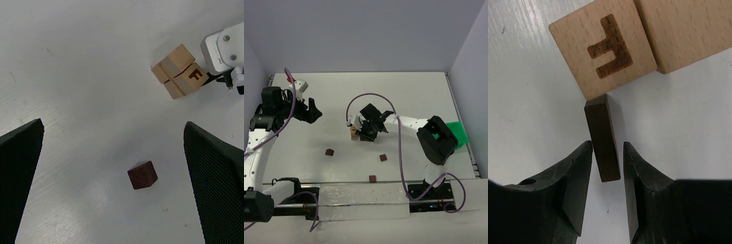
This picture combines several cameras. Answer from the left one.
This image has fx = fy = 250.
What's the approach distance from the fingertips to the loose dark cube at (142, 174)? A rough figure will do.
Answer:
Around 7 centimeters to go.
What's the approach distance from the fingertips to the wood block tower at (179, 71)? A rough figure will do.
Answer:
Around 16 centimeters to go.
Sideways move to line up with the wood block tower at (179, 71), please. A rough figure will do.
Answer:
Probably 8 centimeters right.
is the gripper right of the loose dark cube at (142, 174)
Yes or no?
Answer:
no
